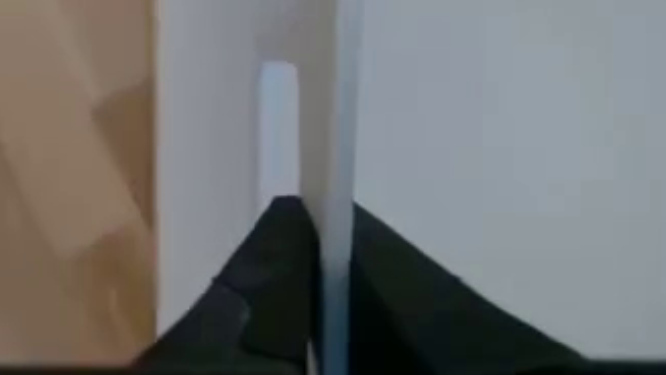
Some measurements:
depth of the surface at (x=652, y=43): 23 cm
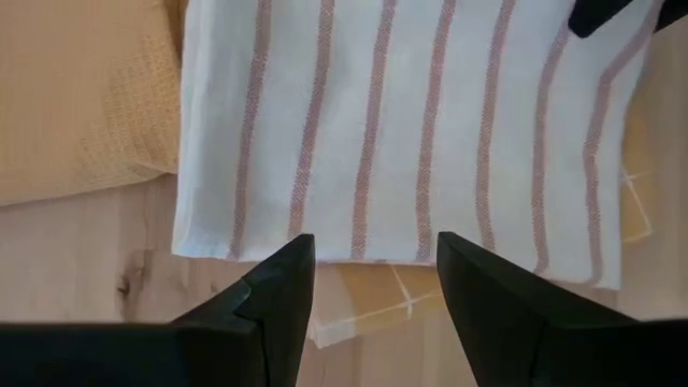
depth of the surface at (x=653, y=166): 23 cm
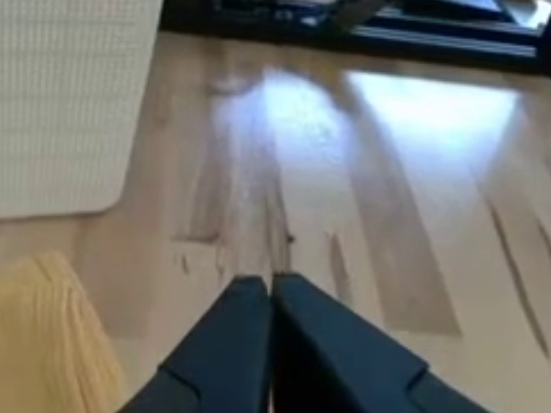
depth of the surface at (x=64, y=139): 41 cm
